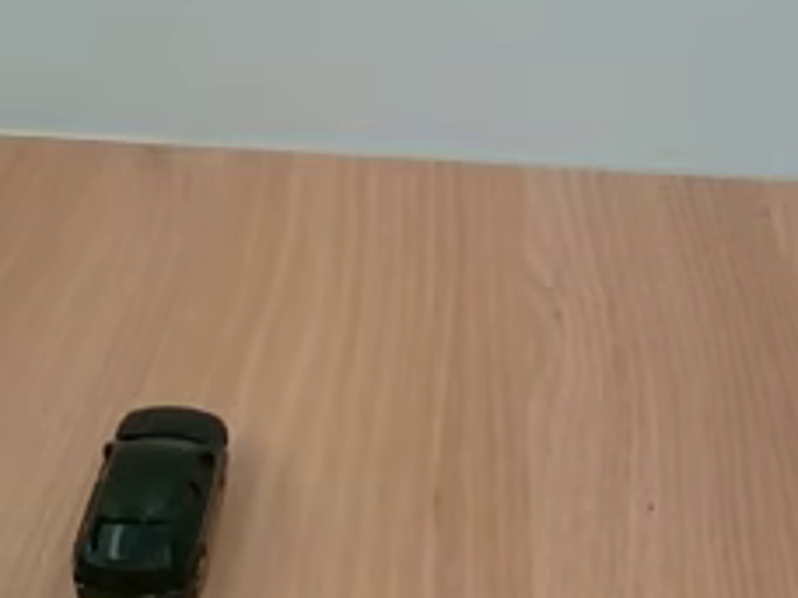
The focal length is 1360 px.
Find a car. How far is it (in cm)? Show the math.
Location: (152, 512)
Opposite edges: (88, 498), (211, 526)
Size in pixels = √((211 − 88)² + (526 − 498)²) = 126 px
True size ≈ 2.8 cm
Depth = focal length × true size / size in pixels = 1360 × 2.8 / 126 = 30.2 cm
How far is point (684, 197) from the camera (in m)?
0.466
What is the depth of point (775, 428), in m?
0.361
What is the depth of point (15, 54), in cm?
48.3
